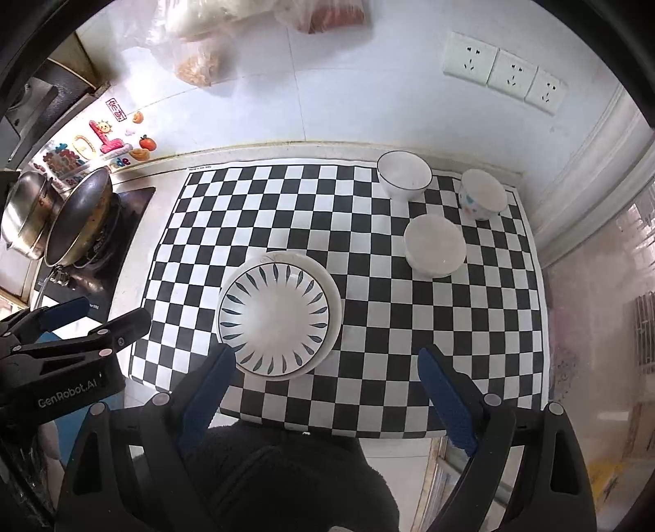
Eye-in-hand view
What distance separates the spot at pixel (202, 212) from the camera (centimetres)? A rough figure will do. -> 52
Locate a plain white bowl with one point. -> (435, 246)
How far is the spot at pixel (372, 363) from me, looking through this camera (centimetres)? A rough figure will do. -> 39
